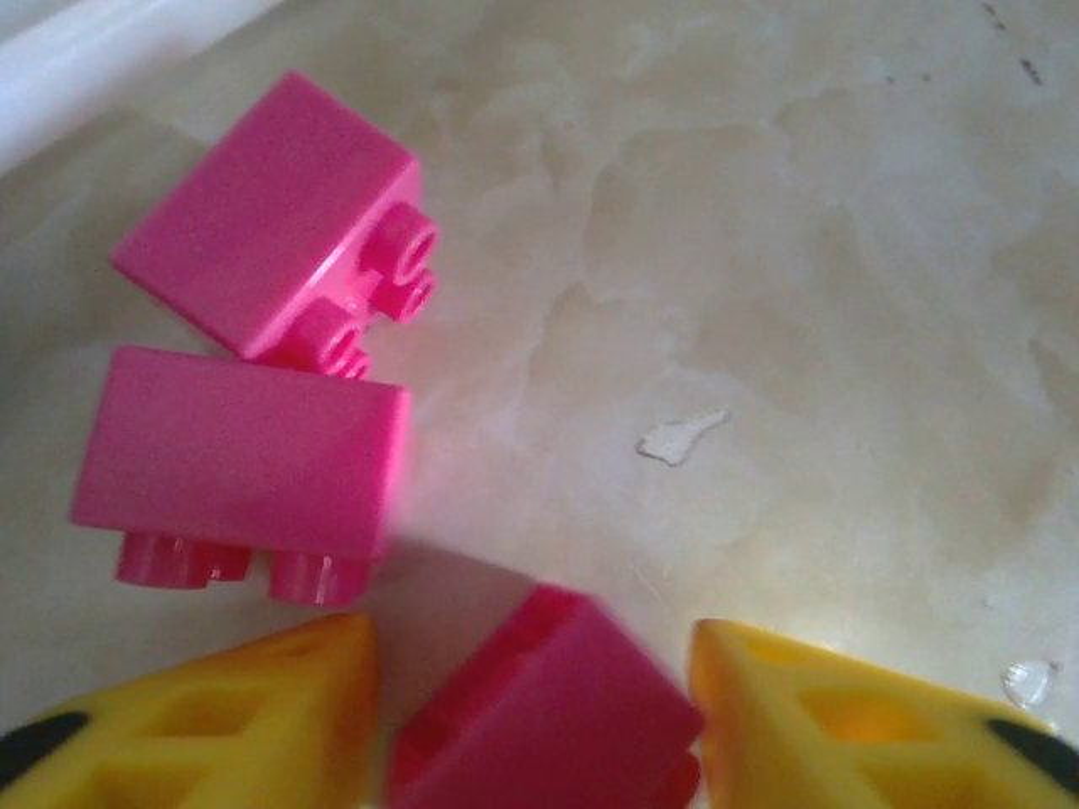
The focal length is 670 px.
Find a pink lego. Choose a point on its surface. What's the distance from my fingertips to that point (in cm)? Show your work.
Where the fingertips would meet: at (534, 652), depth ≈ 9.4 cm
Pink lego: at (223, 459), depth ≈ 6.8 cm
Forward = object depth − fingertip depth = 6.8 − 9.4 = -2.6 cm
Right of the fingertips ≈ -3.2 cm
Down from the fingertips ≈ -2.9 cm
Distance = √(forward² + right² + down²) = √((-2.6)² + (-3.2)² + (-2.9)²) = 5.0 cm
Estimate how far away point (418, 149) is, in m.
0.113
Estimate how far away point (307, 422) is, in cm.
7.0
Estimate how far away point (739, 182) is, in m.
0.121
